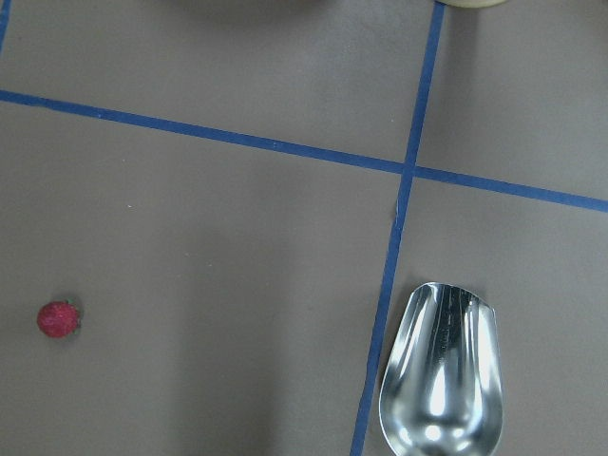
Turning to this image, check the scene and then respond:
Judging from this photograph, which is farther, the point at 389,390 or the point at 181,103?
the point at 181,103

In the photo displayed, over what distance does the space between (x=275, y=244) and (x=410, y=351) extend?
0.149 meters

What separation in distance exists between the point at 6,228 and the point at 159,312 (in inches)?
6.38

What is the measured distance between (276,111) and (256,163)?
52 millimetres

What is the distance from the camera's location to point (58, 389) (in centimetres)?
39.2

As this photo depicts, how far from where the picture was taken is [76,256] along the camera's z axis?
399 millimetres

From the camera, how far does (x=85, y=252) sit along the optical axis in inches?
15.70

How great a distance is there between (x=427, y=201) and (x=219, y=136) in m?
0.198

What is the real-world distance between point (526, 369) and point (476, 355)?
5.6cm

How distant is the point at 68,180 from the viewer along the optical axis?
1.322 feet

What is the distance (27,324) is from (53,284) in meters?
0.043

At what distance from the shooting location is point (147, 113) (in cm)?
40.5

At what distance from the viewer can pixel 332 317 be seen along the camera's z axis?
39.0 centimetres

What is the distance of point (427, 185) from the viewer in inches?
15.55

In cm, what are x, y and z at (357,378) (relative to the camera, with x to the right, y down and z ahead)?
(4.6, 13.4, 38.6)

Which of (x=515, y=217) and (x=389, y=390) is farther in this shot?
(x=515, y=217)

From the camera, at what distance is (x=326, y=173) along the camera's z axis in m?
0.398

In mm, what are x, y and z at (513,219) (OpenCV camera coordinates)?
(185, -6, 391)

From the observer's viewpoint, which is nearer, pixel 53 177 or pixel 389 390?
pixel 389 390

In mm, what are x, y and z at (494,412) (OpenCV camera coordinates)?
(154, 152, 357)

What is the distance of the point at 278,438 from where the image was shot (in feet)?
1.262
